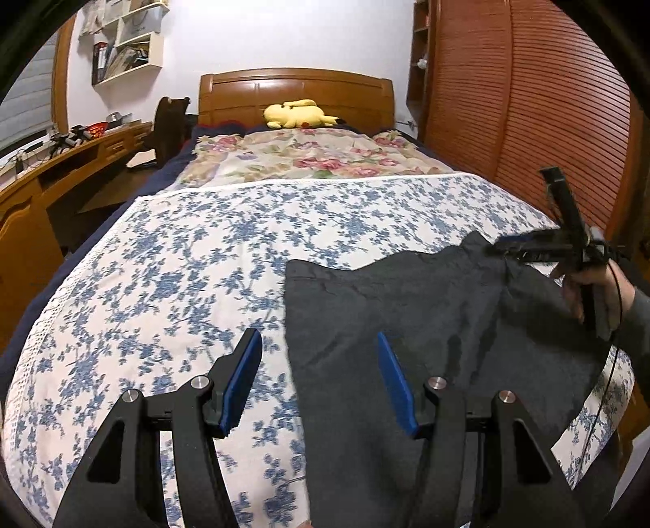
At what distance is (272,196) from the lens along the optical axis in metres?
0.594

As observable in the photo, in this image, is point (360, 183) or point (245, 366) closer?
point (245, 366)

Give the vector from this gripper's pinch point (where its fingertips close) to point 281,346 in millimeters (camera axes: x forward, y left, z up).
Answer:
(133, 40, -43)

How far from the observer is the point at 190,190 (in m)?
0.638

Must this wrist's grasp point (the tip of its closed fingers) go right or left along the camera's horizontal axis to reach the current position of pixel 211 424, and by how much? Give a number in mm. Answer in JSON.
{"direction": "left", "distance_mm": 32}

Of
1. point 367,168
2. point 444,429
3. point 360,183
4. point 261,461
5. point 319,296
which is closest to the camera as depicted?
point 444,429

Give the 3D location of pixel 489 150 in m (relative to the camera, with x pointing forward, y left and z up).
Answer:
(0.897, -0.823, 0.600)

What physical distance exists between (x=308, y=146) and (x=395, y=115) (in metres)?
1.050

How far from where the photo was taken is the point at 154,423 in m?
0.061

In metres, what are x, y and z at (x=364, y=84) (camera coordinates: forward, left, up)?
(1.425, -0.328, 1.375)

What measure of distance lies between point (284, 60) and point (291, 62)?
51mm

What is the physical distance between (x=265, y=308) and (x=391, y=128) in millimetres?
1777

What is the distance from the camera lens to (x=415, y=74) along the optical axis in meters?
1.346

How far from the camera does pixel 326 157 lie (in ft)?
3.252

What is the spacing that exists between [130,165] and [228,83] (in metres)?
0.840

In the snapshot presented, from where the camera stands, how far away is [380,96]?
58.38 inches

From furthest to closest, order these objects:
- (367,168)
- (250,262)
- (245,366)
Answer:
1. (367,168)
2. (250,262)
3. (245,366)

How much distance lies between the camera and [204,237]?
0.428m

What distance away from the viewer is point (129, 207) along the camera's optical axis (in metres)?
0.542

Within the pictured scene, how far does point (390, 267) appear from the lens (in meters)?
0.352

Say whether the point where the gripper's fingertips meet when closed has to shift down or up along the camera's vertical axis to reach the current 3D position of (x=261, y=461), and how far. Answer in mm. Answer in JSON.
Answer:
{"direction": "down", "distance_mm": 117}

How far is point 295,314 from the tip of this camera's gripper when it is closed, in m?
0.141

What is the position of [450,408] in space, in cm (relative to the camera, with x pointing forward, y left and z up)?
(6.2, -4.0, -4.1)

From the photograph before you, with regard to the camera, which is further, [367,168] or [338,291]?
[367,168]

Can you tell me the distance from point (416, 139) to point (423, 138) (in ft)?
0.208

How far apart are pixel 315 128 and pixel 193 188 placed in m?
1.001
